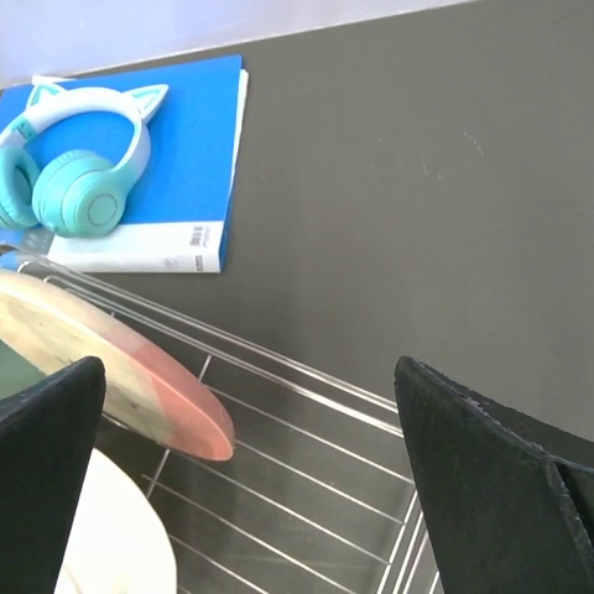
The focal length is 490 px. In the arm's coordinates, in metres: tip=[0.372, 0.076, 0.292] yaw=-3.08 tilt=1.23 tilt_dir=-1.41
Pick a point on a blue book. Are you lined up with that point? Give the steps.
Blue book: pixel (171, 229)
Spot straight below the gripper: (336, 434)
Offset right in the image ≈ -0.151 m
Offset up in the image ≈ 0.198 m
Image right, in the arm's axes = (cos(yaw), sin(yaw)) = (cos(-3.08), sin(-3.08)) = (-0.998, -0.062)
Image up, in the arm's axes = (-sin(yaw), cos(yaw)) = (0.062, -0.998)
Move = offset right × image right + offset up × image up = -0.151 × (-0.998, -0.062) + 0.198 × (0.062, -0.998) = (0.163, -0.188) m
Goal = tip + move = (0.372, 0.076) + (0.163, -0.188) = (0.535, -0.112) m
Length of the move = √(0.163² + (-0.188)²) = 0.249 m
Lined up (within 0.02 m)? 0.249 ≥ 0.02, so no
